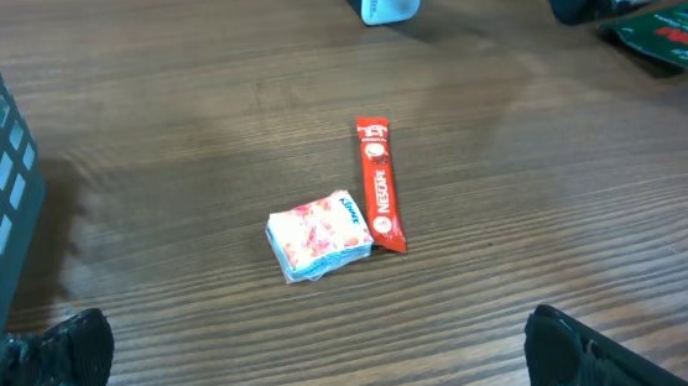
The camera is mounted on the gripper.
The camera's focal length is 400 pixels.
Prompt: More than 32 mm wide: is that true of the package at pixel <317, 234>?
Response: yes

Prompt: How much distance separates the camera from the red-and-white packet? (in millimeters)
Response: 407

